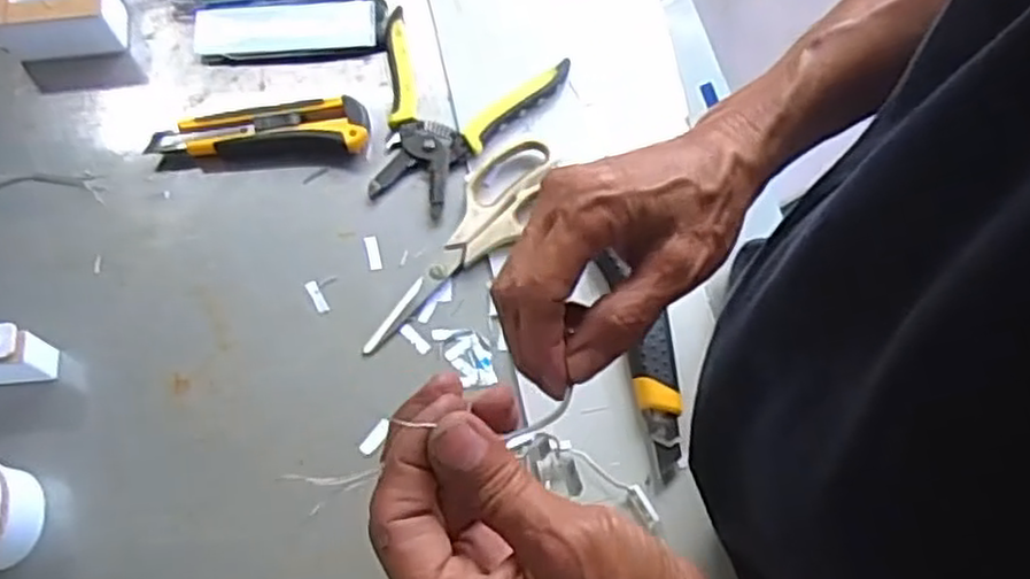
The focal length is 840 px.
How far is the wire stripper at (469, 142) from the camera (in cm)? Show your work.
Edge pixels: (369, 198), (569, 60)
Physical size parallel to the image plane ≈ 17.8 cm
Size in pixels = √((569 - 369)² + (198 - 60)²) = 243 px
Distance = focal length · physical size / size in pixels = 840 · 17.8 / 243 = 61.5 cm
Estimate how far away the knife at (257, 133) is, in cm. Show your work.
Edge pixels: (150, 139), (370, 129)
Physical size parallel to the image plane ≈ 15.9 cm
Size in pixels = √((370 - 150)² + (139 - 129)²) = 220 px
Distance = focal length · physical size / size in pixels = 840 · 15.9 / 220 = 60.7 cm
